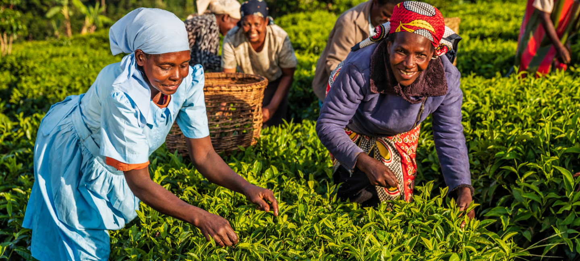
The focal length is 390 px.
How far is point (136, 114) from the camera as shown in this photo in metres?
1.67

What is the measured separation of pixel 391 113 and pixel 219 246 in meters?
1.17

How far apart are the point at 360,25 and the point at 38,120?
3.92 meters

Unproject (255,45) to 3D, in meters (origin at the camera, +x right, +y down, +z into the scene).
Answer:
(-0.35, -0.88, 4.00)

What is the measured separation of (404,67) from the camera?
1984 mm

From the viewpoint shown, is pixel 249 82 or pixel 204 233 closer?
pixel 204 233

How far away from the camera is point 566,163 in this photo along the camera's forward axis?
2.37 meters

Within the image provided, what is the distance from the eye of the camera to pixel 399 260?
1.70 metres

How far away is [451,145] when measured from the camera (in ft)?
7.38

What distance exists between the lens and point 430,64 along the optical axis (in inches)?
83.5

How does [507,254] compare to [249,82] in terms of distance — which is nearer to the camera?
[507,254]

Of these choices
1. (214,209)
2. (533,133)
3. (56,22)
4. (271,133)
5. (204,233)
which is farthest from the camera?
(56,22)

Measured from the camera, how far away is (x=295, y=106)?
16.6ft

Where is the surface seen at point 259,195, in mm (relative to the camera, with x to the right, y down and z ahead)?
(-147, 319, 1891)

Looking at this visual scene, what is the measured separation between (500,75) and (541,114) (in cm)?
161

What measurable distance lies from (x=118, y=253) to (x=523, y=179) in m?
2.44

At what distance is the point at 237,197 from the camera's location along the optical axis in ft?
7.61

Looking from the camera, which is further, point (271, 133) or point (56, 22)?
point (56, 22)

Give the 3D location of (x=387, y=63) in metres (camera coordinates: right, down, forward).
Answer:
(0.53, -0.36, 2.09)

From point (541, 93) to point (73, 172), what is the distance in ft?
12.0

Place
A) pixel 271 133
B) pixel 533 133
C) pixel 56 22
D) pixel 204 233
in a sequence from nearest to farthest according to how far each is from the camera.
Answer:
pixel 204 233
pixel 533 133
pixel 271 133
pixel 56 22

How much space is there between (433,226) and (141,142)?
56.8 inches

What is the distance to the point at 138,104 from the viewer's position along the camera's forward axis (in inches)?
65.5
